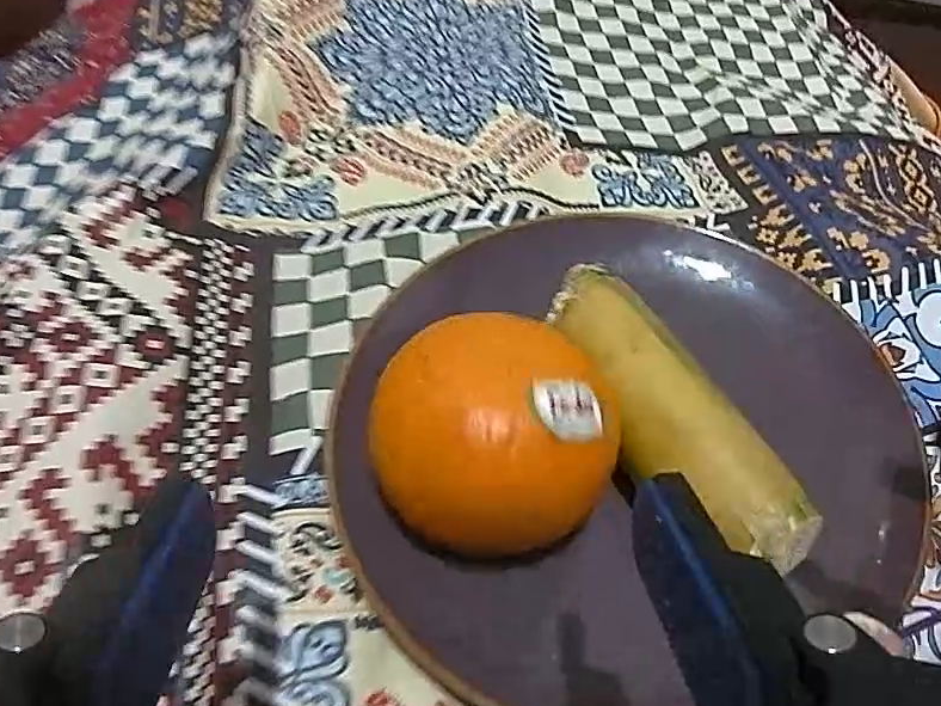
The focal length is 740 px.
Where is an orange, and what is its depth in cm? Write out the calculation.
Position in the image: (474, 467)
Endpoints: (369, 434), (617, 434)
Span in pixels = 617 - 369 = 248 px
Real span ≈ 6.4 cm
Depth = focal length · real span / span in pixels = 740 · 6.4 / 248 = 19.1 cm
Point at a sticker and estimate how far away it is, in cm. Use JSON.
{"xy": [567, 409], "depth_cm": 17.8}
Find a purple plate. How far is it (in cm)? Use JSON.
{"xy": [554, 640], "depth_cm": 18.1}
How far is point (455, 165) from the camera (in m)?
0.322
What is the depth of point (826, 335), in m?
0.241
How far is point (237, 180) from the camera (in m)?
0.310
